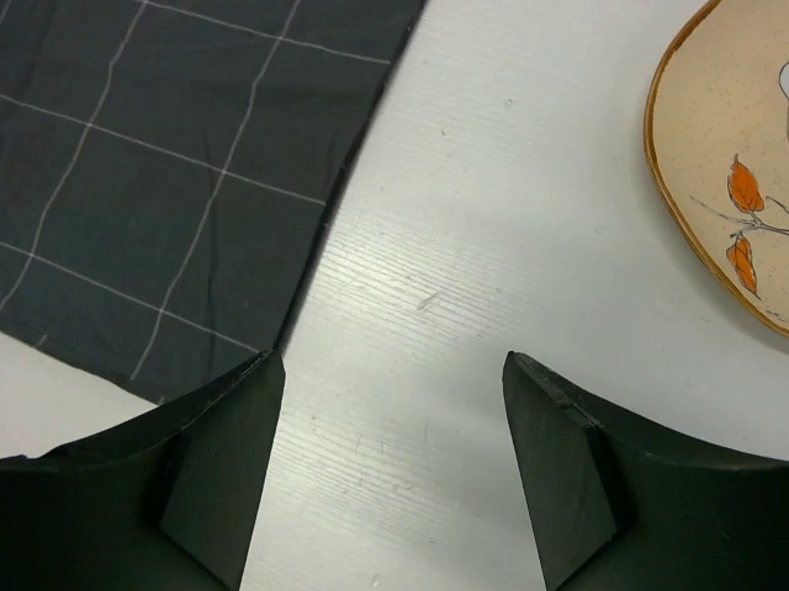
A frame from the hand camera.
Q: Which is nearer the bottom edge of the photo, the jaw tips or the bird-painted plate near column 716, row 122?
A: The jaw tips
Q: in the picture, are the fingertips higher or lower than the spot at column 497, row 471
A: Higher
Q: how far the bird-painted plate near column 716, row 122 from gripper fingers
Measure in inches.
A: About 8.5 in
